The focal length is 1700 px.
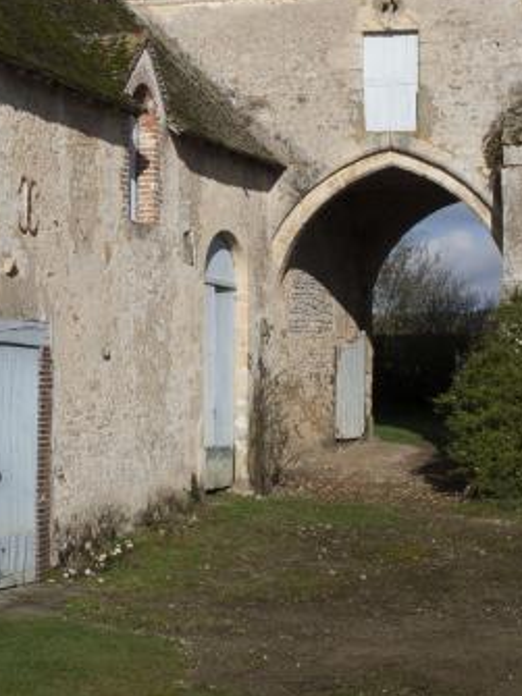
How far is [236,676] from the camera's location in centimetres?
1068

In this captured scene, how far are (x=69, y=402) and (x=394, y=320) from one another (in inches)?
811

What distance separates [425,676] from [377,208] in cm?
1489

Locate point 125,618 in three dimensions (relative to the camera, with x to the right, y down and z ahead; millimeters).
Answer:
(-970, 1922, 12404)

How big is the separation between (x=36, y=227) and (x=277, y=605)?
11.8ft

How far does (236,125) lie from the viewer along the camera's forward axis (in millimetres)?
19561

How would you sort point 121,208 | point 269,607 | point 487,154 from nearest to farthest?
point 269,607
point 121,208
point 487,154

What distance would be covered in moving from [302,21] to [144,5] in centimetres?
195

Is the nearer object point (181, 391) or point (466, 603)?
point (466, 603)

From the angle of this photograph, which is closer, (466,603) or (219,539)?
(466,603)

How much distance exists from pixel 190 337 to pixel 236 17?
4.64 metres

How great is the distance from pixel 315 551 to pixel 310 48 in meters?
7.02

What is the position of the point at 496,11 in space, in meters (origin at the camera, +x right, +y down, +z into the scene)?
(2.71, -3.87, 19.41)

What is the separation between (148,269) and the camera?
1647cm

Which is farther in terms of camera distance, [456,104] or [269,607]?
[456,104]

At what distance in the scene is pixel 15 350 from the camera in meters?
13.5

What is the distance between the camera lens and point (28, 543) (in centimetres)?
1375

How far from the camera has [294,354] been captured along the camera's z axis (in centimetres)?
2218

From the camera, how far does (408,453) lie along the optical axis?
23.2m

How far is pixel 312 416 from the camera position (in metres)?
23.1

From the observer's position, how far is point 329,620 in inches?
496

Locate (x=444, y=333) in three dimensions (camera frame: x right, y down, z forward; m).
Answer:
(3.57, -0.30, 33.49)

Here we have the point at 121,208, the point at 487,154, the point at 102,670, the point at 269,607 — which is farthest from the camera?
the point at 487,154
